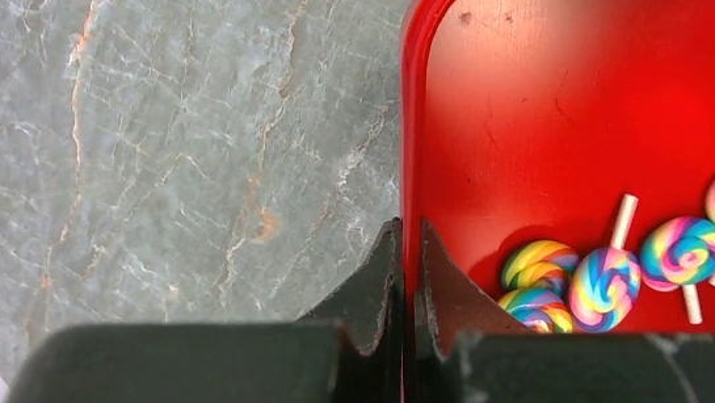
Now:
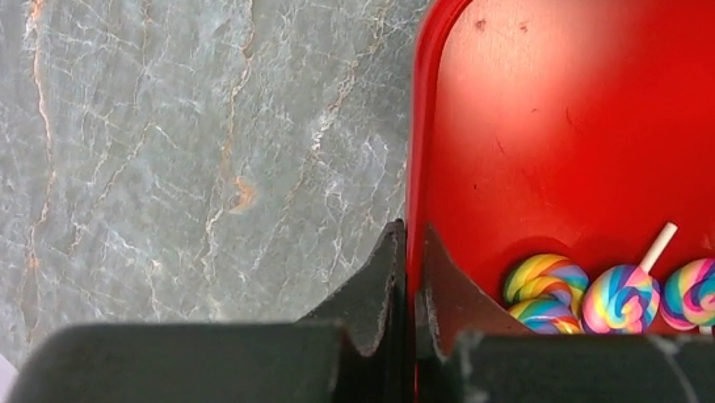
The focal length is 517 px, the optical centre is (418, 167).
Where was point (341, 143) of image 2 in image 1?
[367, 181]
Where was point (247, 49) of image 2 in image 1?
[283, 89]
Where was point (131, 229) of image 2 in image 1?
[151, 253]
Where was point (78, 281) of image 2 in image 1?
[89, 303]
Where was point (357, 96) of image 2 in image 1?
[385, 138]
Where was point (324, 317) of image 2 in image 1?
on the gripper
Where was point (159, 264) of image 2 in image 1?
[175, 289]
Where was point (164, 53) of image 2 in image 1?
[203, 88]
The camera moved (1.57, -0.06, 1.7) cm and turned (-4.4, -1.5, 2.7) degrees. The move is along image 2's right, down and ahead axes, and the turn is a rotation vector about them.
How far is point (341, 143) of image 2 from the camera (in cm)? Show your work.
Same point in image 1: (367, 181)
Lens distortion: small
With the camera's turn undone = (367, 181) rotated by (4.4, 1.5, -2.7) degrees = (380, 143)
Parallax in x = 380 - 341 = 39 px
Pixels from centre = 380 - 418 = -38 px
Depth = (focal length × move right - pixels from centre × move ahead) / parallax = (517 × 1.57 - (-38) × 1.7) / 39 = (811.69 - (-64.6)) / 39 = 876.29 / 39 = 22.5 cm
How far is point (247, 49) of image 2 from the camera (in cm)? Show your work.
Same point in image 1: (283, 89)
Lens distortion: small
With the camera's turn undone = (283, 89) rotated by (4.4, 1.5, -2.7) degrees = (291, 55)
Parallax in x = 291 - 247 = 44 px
Pixels from centre = 291 - 418 = -127 px
Depth = (focal length × move right - pixels from centre × move ahead) / parallax = (517 × 1.57 - (-127) × 1.7) / 44 = (811.69 - (-215.9)) / 44 = 1027.59 / 44 = 23.4 cm
